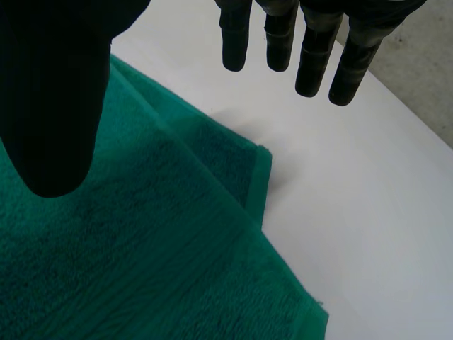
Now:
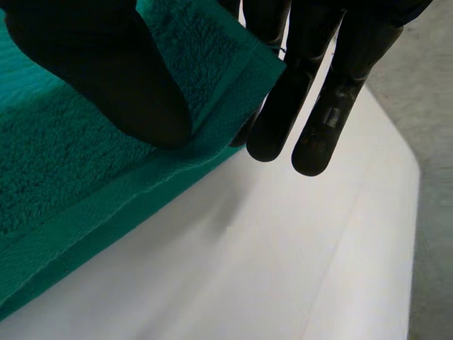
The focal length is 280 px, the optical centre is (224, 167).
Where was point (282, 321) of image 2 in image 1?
out of view
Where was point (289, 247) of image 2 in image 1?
out of view
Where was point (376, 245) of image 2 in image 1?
out of view
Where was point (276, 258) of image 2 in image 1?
out of view
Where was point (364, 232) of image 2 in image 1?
out of view
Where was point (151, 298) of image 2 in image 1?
out of view
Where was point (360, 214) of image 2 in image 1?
out of view
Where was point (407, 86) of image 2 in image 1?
out of view
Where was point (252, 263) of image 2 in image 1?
out of view
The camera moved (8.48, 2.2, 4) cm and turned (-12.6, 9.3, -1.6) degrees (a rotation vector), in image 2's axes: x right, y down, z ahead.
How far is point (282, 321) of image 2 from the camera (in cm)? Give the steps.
Same point in image 1: out of view, so can't triangulate
Depth ≈ 21.2 cm
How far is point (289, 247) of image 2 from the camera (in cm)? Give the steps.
Same point in image 1: out of view, so can't triangulate
Depth ≈ 24.5 cm
